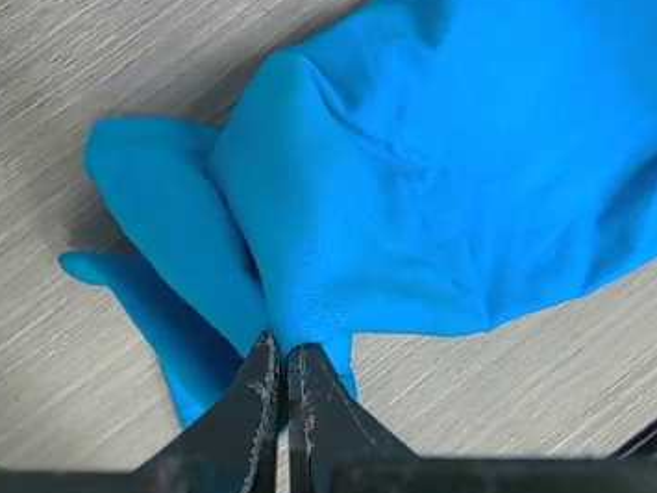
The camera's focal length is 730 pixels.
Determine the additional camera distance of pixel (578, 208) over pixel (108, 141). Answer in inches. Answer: 2.0 inches
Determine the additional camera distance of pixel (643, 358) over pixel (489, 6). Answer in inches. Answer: 4.5 inches
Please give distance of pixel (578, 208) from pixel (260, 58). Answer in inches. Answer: 6.6 inches
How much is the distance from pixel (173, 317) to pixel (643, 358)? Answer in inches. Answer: 10.9 inches
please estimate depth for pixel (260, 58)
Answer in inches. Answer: 13.0 inches
